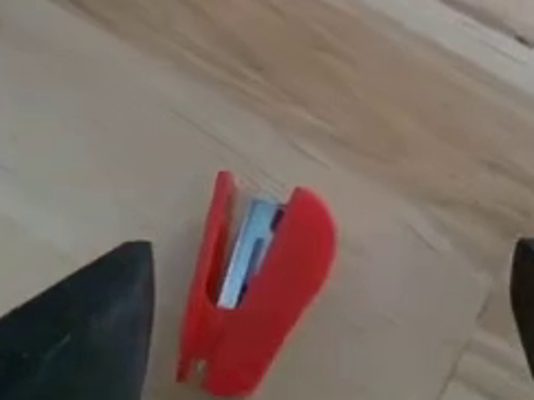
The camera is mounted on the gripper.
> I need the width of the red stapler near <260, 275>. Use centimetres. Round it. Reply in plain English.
Approximately 2 centimeters.
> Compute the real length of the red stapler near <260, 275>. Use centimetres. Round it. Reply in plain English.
Roughly 4 centimeters at its longest.
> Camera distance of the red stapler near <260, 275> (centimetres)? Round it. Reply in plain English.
That's 12 centimeters.
